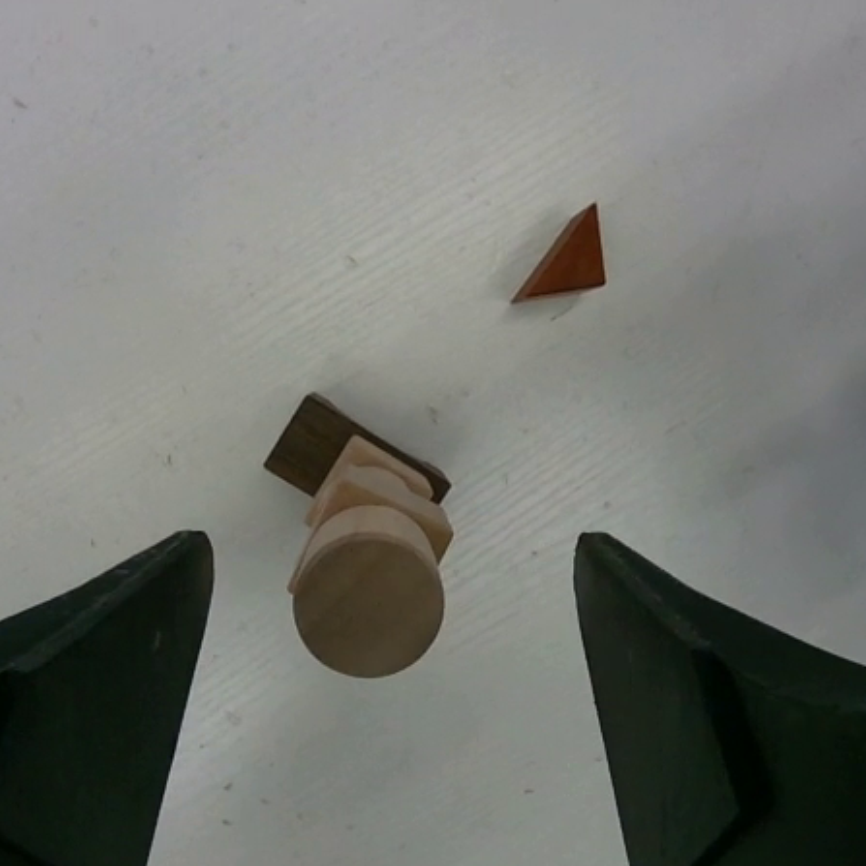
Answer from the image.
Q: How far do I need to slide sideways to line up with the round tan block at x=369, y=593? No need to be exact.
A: left: 4 millimeters
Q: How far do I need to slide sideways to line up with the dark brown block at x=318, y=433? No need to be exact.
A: left: 29 millimeters
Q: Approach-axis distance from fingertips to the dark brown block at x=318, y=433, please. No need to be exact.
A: ~102 millimeters
